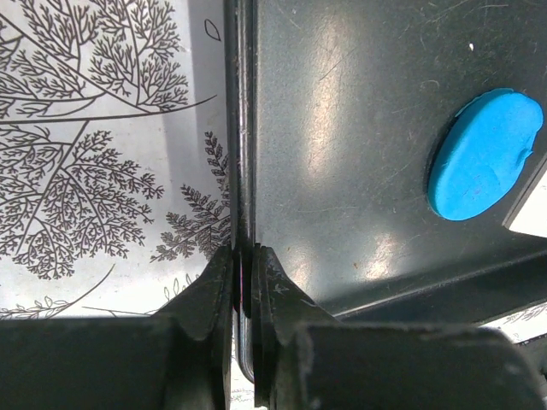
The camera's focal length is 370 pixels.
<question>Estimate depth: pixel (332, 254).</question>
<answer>177 mm</answer>
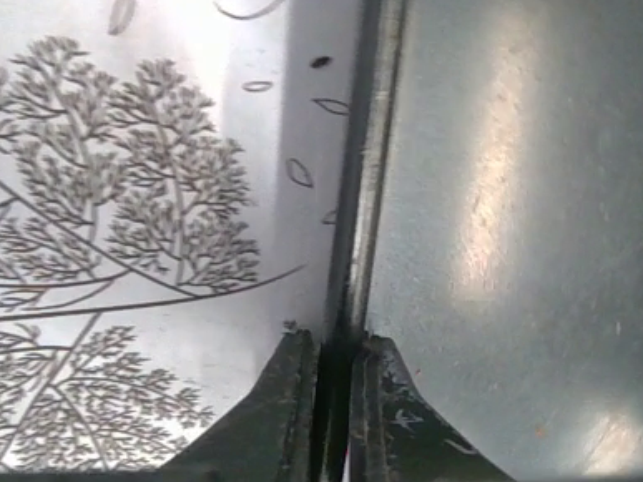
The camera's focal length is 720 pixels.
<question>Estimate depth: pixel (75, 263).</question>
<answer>131 mm</answer>
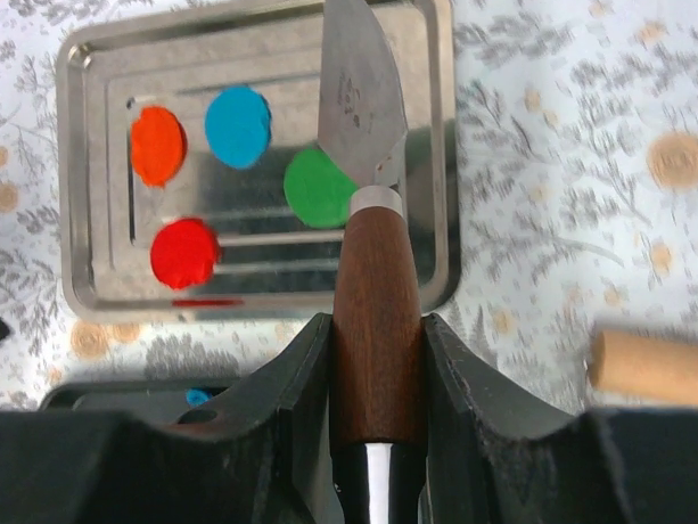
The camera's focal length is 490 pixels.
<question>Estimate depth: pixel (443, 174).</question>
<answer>361 mm</answer>
